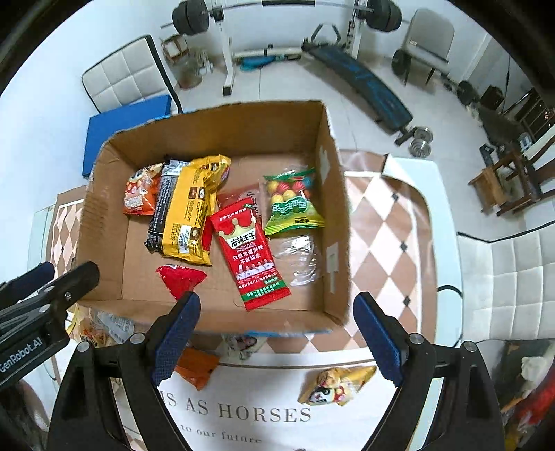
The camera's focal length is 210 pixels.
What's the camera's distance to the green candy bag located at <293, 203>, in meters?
0.269 meters
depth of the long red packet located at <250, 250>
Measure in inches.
10.7 inches
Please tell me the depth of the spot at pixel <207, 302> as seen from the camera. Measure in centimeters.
27.9 centimeters
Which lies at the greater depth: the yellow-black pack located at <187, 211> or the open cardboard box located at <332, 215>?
the yellow-black pack
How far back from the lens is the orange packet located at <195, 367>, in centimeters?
24.6 centimeters
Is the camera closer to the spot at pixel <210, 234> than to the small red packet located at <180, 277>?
no
